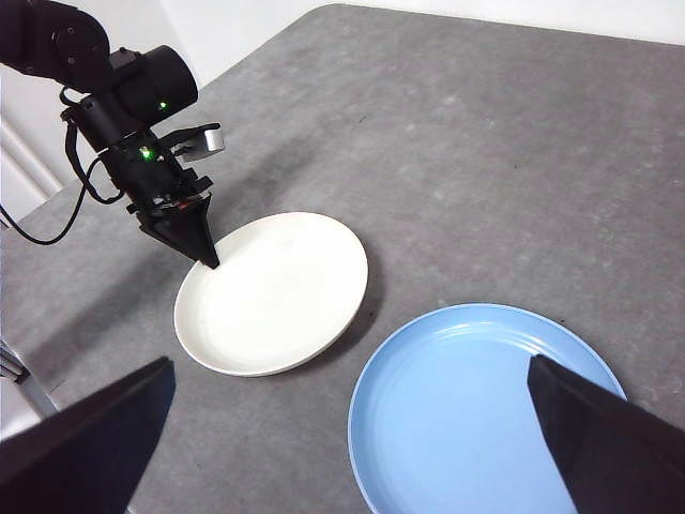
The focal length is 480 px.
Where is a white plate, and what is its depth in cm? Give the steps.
Position in the image: (284, 293)
Endpoints: (179, 341), (363, 249)
Size in the image = √((363 - 179)² + (341 - 249)²) = 206 px
Physical size ≈ 19.4 cm
Depth = focal length · physical size / size in the image = 480 · 19.4 / 206 = 45.2 cm
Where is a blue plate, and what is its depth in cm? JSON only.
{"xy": [445, 436], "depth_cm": 36.6}
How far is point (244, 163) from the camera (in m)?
0.66
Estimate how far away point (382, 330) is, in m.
0.44
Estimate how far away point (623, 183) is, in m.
0.49
